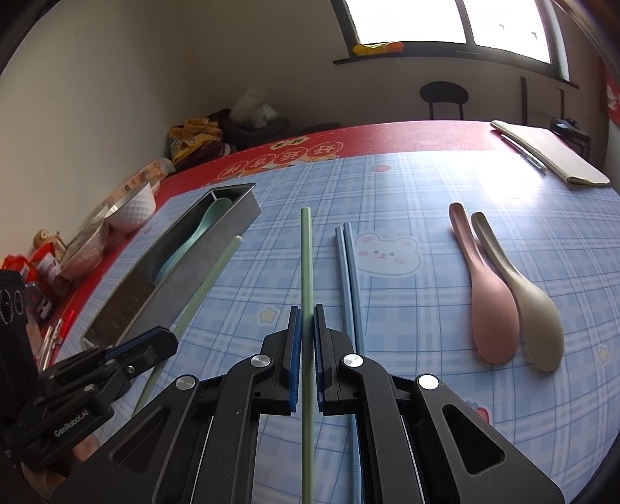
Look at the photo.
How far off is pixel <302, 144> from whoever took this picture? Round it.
That's 49 centimeters.
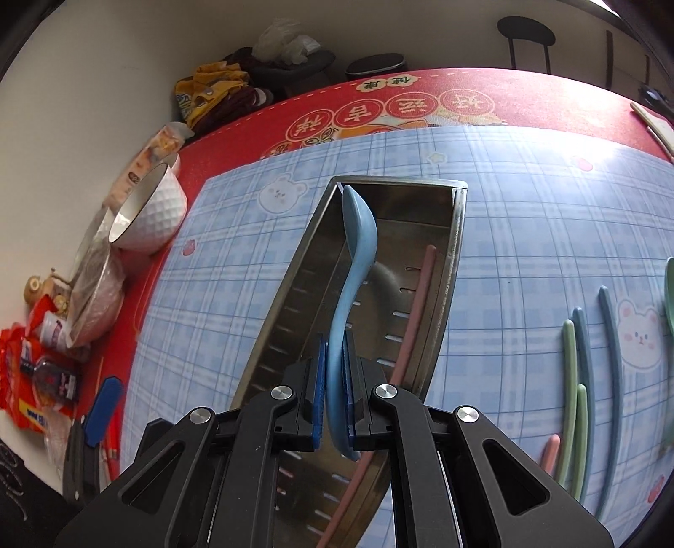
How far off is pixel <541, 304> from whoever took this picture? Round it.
That's 12 centimeters.
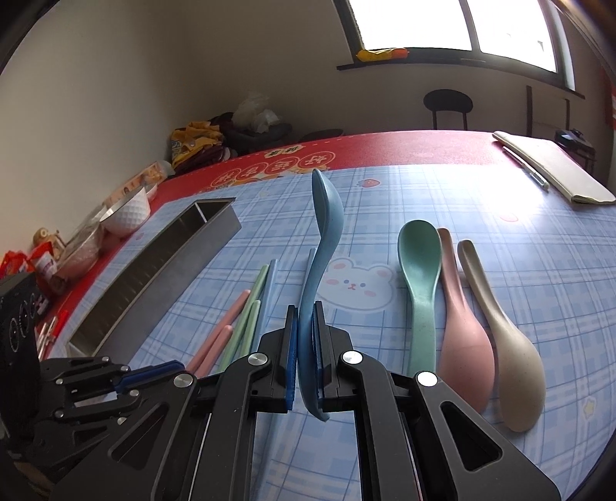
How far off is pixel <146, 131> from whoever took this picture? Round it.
That's 79 centimeters.
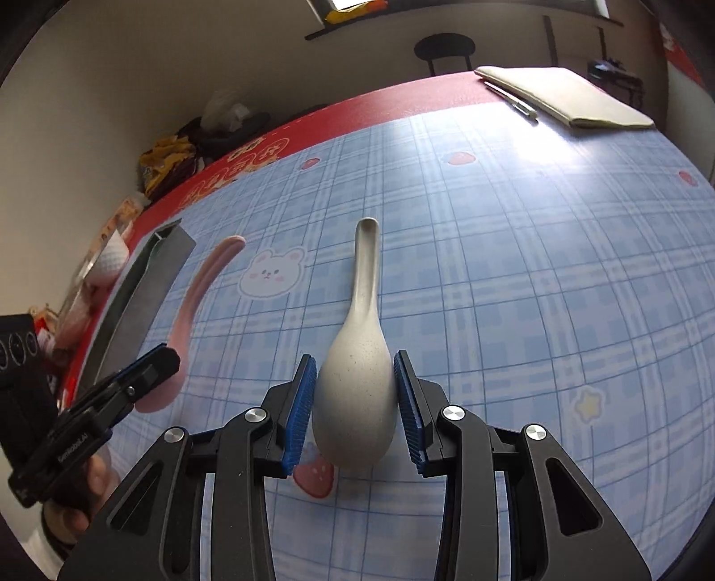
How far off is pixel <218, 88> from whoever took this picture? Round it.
That's 91 centimeters.
